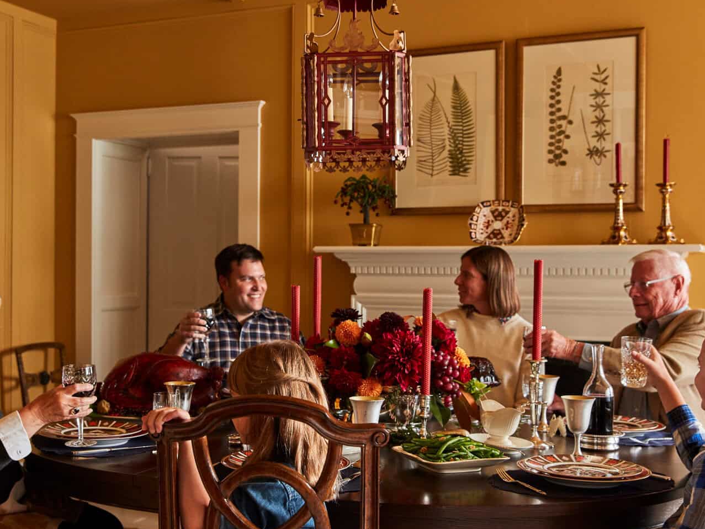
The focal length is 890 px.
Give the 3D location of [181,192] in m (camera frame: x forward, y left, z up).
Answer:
(5.57, 1.08, 0.45)

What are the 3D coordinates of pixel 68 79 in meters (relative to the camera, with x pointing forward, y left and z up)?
(5.25, 1.69, 1.10)

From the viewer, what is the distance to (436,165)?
4.42 meters

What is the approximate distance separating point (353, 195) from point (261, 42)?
1.05 m

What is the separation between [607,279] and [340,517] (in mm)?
2686

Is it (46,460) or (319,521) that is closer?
(319,521)

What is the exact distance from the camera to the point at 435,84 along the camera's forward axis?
4418 mm

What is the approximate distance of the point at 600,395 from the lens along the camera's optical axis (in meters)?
2.15

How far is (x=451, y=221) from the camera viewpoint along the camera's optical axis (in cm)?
442

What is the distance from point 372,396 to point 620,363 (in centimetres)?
102

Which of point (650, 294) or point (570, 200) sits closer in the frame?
point (650, 294)

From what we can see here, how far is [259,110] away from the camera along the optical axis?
476 centimetres

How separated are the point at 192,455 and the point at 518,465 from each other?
74cm

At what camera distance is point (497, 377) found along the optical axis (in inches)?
116

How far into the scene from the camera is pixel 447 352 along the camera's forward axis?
218 centimetres

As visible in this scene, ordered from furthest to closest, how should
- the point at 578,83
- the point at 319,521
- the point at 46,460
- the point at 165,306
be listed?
1. the point at 165,306
2. the point at 578,83
3. the point at 46,460
4. the point at 319,521

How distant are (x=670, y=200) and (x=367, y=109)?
2.27 meters

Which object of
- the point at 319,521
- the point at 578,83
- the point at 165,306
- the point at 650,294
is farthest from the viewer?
the point at 165,306

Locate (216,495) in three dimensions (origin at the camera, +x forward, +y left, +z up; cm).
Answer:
(146, 22, -38)

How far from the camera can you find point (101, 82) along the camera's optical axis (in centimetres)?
517

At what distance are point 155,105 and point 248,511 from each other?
3856 millimetres

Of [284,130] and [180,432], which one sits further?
[284,130]

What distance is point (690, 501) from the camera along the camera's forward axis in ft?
5.46
